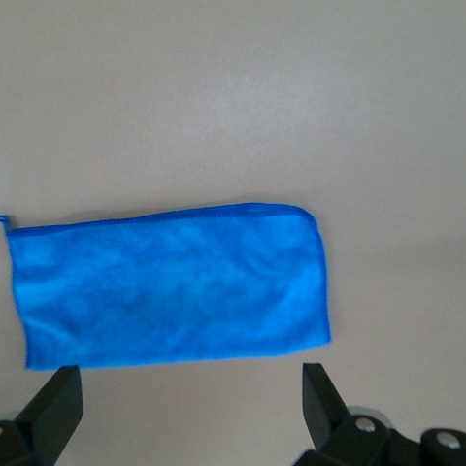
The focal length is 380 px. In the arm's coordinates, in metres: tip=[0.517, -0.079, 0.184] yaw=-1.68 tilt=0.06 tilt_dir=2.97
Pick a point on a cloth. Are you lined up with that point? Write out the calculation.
Cloth: at (221, 282)
Spot straight below the gripper: (203, 263)
Gap right in the image ≈ 0.017 m
Gap up in the image ≈ -0.018 m
Image right, in the arm's axes = (cos(yaw), sin(yaw)) = (cos(-1.68), sin(-1.68)) = (-0.109, -0.994)
Image up, in the arm's axes = (-sin(yaw), cos(yaw)) = (0.994, -0.109)
Move = gap right * image right + gap up * image up = 0.017 * (-0.109, -0.994) + (-0.018) * (0.994, -0.109) = (-0.020, -0.015) m
Goal = tip + move = (0.517, -0.079) + (-0.020, -0.015) = (0.497, -0.094) m
Distance to move = sqrt((-0.020)^2 + (-0.015)^2) = 0.025 m
Lined up (within 0.02 m)? 0.025 >= 0.02, so no
